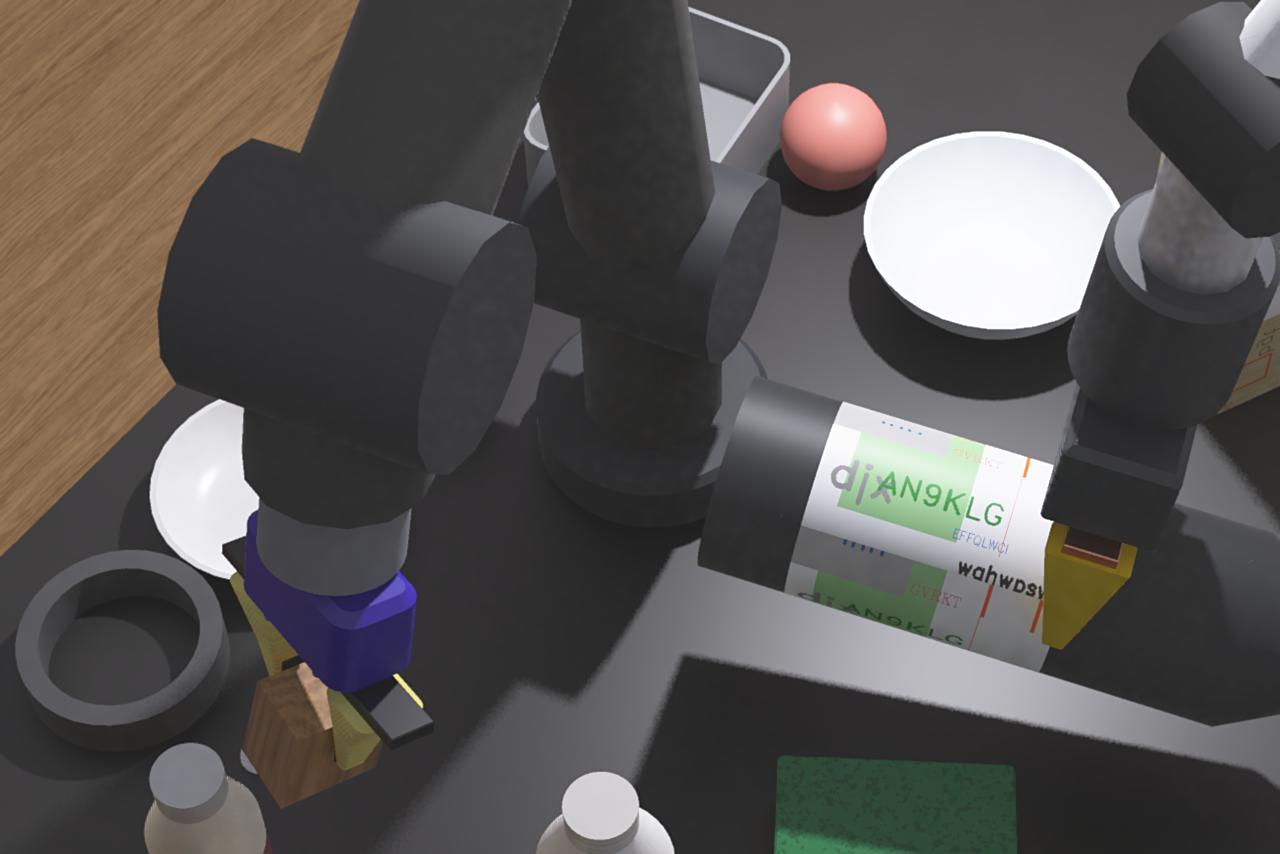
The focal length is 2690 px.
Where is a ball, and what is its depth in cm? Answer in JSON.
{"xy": [833, 137], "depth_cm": 140.6}
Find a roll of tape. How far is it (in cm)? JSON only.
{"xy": [100, 588], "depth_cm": 129.4}
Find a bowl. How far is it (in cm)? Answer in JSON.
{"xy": [988, 232], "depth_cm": 142.4}
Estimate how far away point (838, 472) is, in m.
1.142
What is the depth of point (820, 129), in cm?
140.8
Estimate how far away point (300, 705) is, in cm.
100.7
